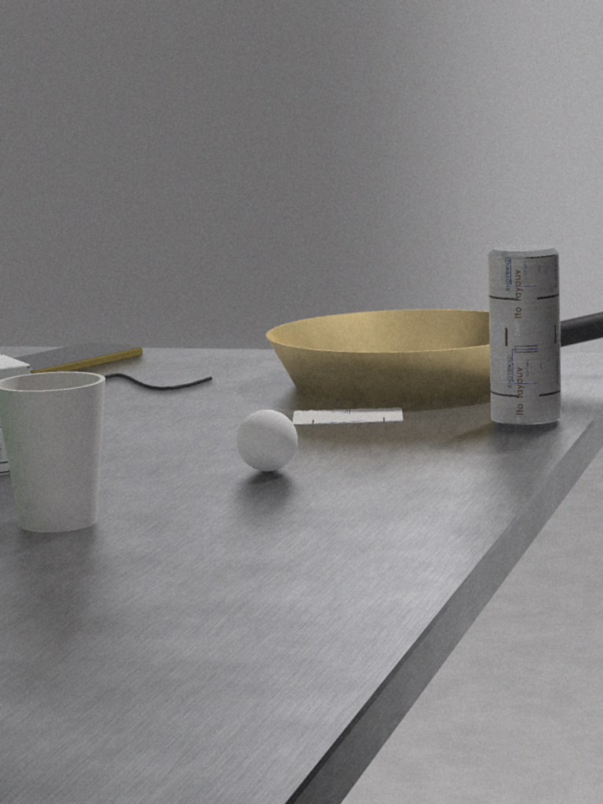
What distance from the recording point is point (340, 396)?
1.654 metres

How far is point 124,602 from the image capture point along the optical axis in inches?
43.06

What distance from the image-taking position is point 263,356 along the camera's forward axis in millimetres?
1893

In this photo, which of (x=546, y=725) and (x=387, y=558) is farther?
(x=546, y=725)

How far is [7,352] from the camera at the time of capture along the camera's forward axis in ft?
6.484

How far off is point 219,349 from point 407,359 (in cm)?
36.9

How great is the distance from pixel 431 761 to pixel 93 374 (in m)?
1.656

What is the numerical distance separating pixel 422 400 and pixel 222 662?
678 millimetres

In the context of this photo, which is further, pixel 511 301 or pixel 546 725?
pixel 546 725

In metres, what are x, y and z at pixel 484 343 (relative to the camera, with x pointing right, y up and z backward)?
(0.164, 0.052, -1.795)

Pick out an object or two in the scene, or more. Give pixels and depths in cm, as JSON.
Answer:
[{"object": "card", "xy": [348, 416], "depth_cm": 158.2}, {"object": "phone", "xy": [79, 356], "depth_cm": 187.8}]

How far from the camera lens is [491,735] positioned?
9.556 feet

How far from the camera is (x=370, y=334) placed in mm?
1826

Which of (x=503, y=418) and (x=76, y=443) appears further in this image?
(x=503, y=418)

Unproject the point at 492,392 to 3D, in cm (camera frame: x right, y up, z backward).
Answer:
(14.5, 0.7, -152.3)

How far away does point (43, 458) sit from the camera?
4.067 feet

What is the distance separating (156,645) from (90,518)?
0.261 m

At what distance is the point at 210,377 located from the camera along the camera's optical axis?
1.771 meters
